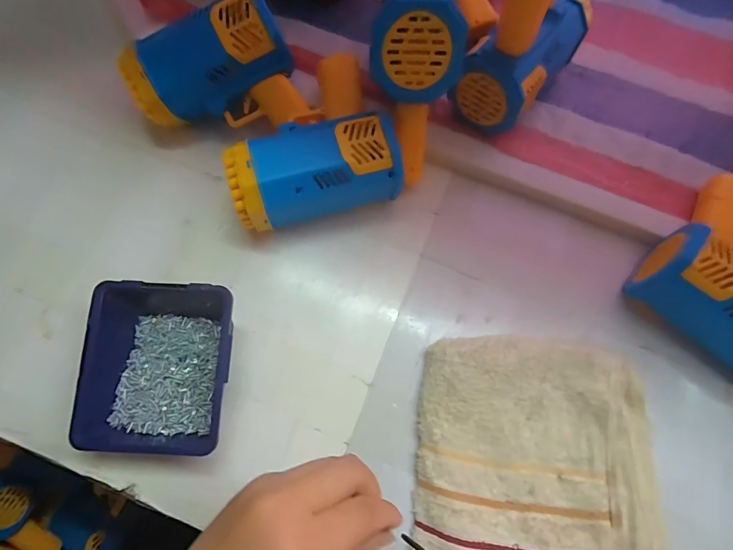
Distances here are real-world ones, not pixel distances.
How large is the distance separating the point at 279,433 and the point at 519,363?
0.207 m

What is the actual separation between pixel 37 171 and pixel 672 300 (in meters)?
0.622

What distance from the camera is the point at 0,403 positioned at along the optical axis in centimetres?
33.3

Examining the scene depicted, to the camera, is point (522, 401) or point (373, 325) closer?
point (522, 401)

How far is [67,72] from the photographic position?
478mm

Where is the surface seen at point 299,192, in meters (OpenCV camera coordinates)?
(-0.058, -0.071, 0.338)

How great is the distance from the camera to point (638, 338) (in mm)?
360

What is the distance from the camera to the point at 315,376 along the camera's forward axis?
0.342m

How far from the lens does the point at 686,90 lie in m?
0.469

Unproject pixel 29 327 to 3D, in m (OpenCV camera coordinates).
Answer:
(-0.308, 0.048, 0.356)

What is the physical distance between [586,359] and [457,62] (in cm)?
26.7

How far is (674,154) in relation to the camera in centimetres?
40.4

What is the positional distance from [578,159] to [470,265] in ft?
0.522

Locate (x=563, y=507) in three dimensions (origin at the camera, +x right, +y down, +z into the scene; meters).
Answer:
(0.150, 0.177, 0.298)

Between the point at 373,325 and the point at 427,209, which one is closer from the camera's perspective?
the point at 373,325

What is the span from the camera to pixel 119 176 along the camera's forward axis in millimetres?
440

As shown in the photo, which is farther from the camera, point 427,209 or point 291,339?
point 427,209

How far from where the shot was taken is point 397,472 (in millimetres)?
319

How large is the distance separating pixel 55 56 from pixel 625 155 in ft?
2.198

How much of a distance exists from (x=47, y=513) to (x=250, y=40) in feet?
2.689

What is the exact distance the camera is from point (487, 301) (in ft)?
1.217
